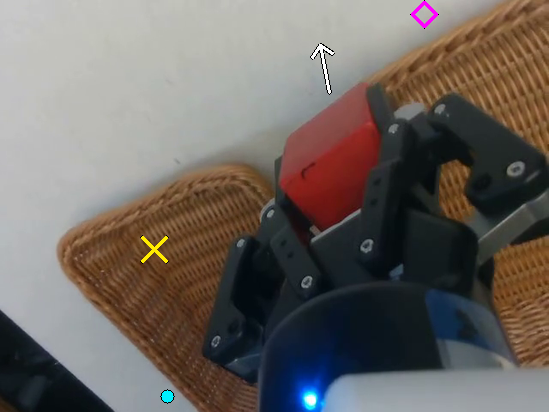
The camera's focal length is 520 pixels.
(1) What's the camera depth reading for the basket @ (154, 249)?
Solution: approximately 481mm
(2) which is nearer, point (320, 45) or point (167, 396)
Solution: point (320, 45)
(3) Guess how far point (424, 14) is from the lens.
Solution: approximately 351mm
